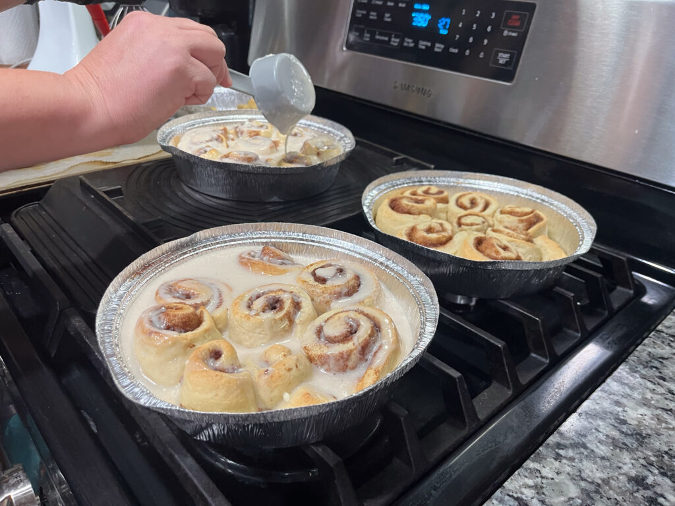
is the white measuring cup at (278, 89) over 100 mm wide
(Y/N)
N

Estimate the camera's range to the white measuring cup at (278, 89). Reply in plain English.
Estimated at 611 mm.

